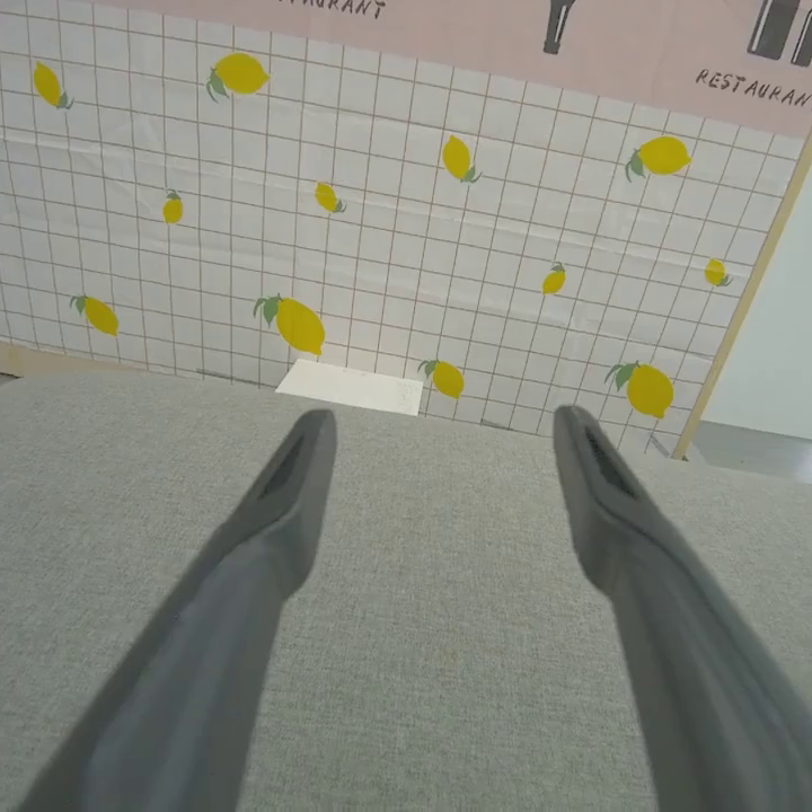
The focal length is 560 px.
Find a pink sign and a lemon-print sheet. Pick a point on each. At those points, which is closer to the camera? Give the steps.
Pink sign: at (726, 60), depth ~ 69.1 cm
Lemon-print sheet: at (281, 199), depth ~ 81.1 cm
Depths: 69.1 < 81.1
Closer to the camera: pink sign
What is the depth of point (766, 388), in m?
1.070
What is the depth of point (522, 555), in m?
0.287
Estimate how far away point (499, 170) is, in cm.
77.1
